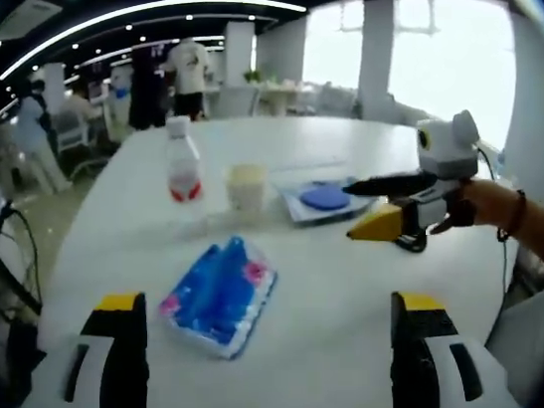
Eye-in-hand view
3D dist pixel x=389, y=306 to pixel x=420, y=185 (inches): 6.2
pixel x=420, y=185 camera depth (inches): 8.1
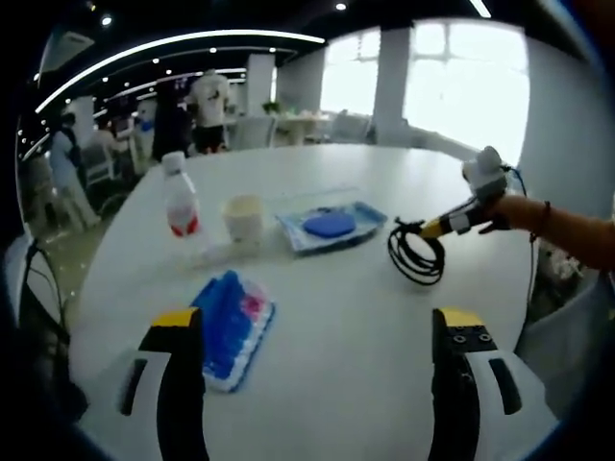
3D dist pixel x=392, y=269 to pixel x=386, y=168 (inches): 25.1
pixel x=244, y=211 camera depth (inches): 12.5
